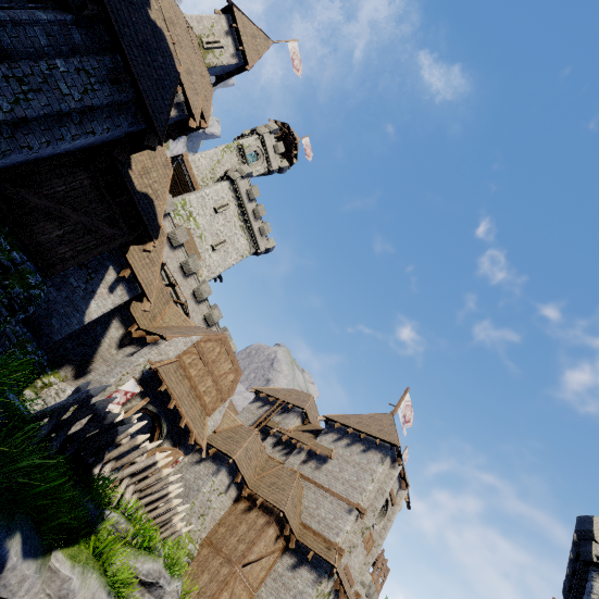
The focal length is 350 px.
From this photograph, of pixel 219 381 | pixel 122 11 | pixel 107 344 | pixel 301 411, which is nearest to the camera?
pixel 122 11

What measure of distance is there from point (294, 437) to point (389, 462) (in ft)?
25.4

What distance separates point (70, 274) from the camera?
13.8 m

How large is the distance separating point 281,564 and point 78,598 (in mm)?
17668

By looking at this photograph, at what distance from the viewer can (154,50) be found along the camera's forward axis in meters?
10.2

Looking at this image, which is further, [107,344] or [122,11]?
[107,344]

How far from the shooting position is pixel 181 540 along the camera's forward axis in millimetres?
18630

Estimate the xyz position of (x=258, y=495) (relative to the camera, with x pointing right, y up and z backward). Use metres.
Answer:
(-2.58, -12.38, -21.69)

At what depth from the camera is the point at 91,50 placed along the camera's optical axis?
27.9 ft

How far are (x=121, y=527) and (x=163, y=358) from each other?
341 inches

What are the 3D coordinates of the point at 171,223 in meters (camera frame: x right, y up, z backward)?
(-11.86, 6.99, -32.31)

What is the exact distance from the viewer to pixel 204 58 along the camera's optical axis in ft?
78.5

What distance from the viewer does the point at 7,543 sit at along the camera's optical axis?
5181 mm

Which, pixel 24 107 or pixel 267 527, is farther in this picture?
pixel 267 527

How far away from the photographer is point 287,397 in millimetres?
33877

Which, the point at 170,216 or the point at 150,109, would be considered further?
the point at 170,216

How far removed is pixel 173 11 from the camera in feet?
54.8

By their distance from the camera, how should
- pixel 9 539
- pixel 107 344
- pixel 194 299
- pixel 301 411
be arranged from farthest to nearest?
pixel 194 299, pixel 301 411, pixel 107 344, pixel 9 539

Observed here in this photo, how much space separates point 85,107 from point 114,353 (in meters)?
13.1

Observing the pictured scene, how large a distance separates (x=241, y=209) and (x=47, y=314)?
112 feet

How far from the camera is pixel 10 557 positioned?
5.33 meters

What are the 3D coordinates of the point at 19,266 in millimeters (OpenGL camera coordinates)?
(-7801, 889, -9653)

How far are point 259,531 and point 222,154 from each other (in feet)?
137
